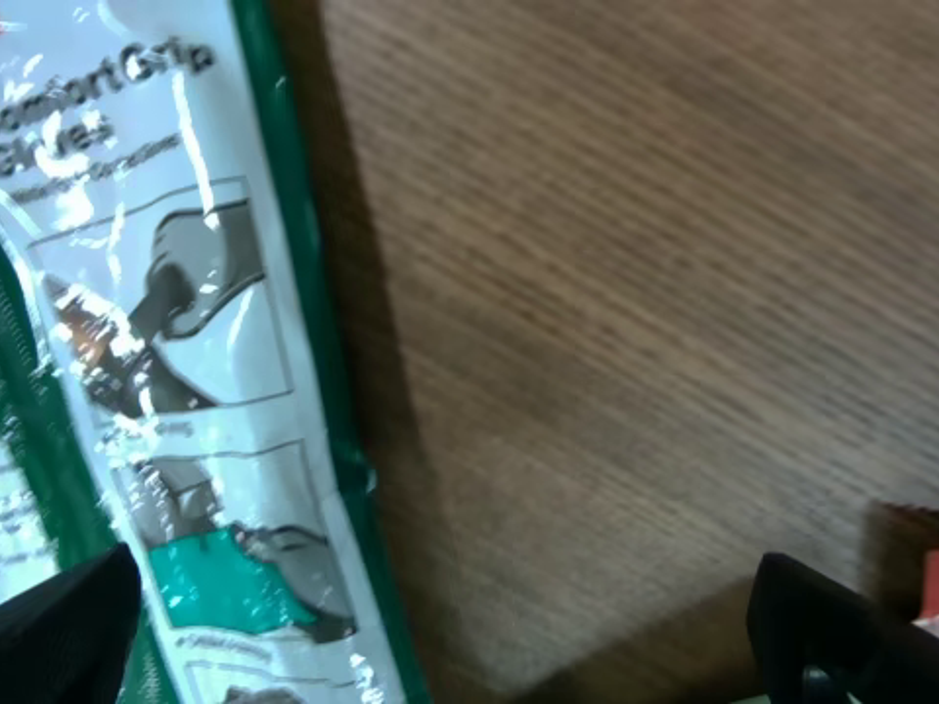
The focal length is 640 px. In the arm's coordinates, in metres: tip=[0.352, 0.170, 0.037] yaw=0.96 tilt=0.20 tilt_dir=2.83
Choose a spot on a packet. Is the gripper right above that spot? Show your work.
Packet: pixel (83, 124)
Spot straight below the gripper: (457, 458)
Gap right in the picture ≈ -0.065 m
Gap up in the picture ≈ 0.069 m
Picture right, in the arm's axes = (cos(yaw), sin(yaw)) = (cos(0.96), sin(0.96)) = (0.574, 0.819)
Picture up, in the arm's axes = (-sin(yaw), cos(yaw)) = (-0.819, 0.574)
Move = gap right × picture right + gap up × picture up = -0.065 × (0.574, 0.819) + 0.069 × (-0.819, 0.574) = (-0.094, -0.014) m
Goal = tip + move = (0.352, 0.170) + (-0.094, -0.014) = (0.258, 0.156) m
Distance to move = √((-0.094)² + (-0.014)²) = 0.095 m
Lined up (within 0.02 m)? 0.095 ≥ 0.02, so no
